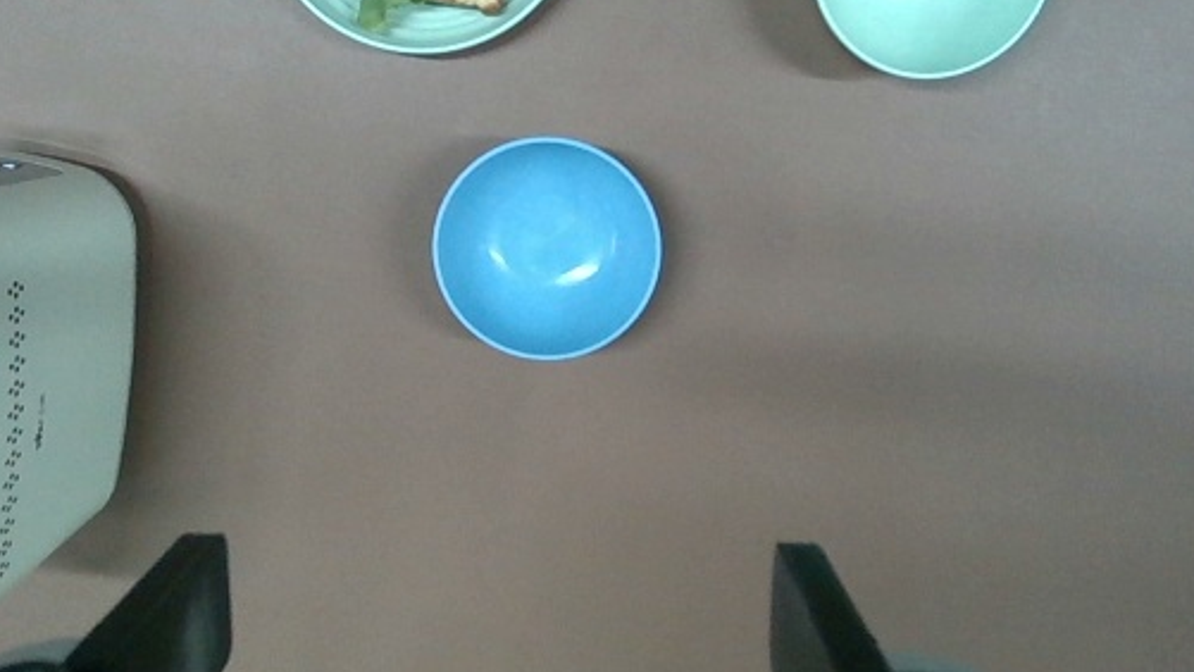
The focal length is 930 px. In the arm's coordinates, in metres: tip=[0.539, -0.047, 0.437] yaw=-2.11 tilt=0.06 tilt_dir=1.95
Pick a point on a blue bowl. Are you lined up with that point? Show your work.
Blue bowl: at (544, 246)
Where the gripper would land: (569, 248)
Offset right in the image ≈ -0.016 m
Offset up in the image ≈ 0.001 m
Image right, in the arm's axes = (cos(yaw), sin(yaw)) = (cos(-2.11), sin(-2.11)) = (-0.513, -0.858)
Image up, in the arm's axes = (-sin(yaw), cos(yaw)) = (0.858, -0.513)
Move = offset right × image right + offset up × image up = -0.016 × (-0.513, -0.858) + 0.001 × (0.858, -0.513) = (0.009, 0.013) m
New position = tip + move = (0.539, -0.047) + (0.009, 0.013) = (0.548, -0.034) m
Distance to move = √(0.009² + 0.013²) = 0.016 m
Lined up (within 0.02 m)? 0.016 < 0.02, so yes
